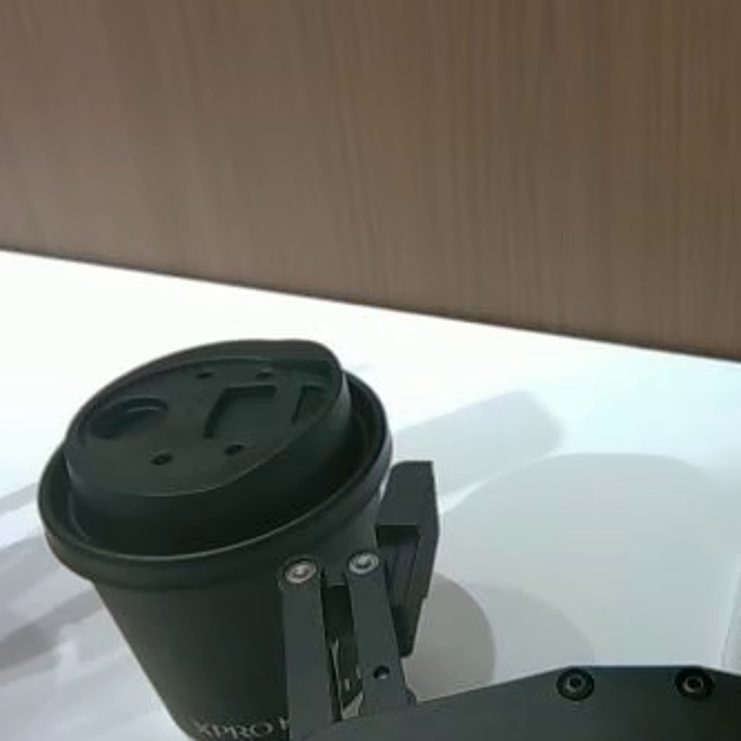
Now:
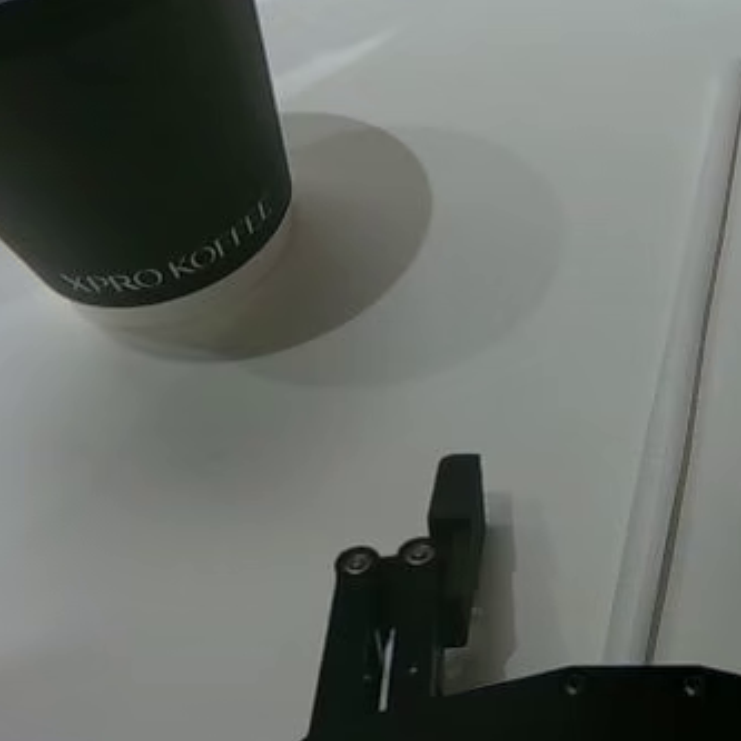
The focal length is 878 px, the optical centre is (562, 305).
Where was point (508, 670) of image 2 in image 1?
out of view
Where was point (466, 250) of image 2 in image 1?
hidden
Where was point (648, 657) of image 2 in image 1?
out of view
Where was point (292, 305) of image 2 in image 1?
out of view
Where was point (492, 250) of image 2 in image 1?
hidden
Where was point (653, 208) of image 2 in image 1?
hidden
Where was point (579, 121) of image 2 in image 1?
[624, 589]
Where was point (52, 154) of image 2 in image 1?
[220, 641]
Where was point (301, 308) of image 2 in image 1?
out of view
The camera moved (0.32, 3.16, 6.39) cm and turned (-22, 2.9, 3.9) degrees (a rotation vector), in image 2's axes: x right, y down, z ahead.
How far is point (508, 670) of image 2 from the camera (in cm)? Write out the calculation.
Match in image 1: out of view, so can't triangulate
Depth by eye: about 16.9 cm
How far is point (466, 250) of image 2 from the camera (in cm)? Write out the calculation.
Match in image 1: hidden, so can't triangulate
Depth by eye: about 23.2 cm
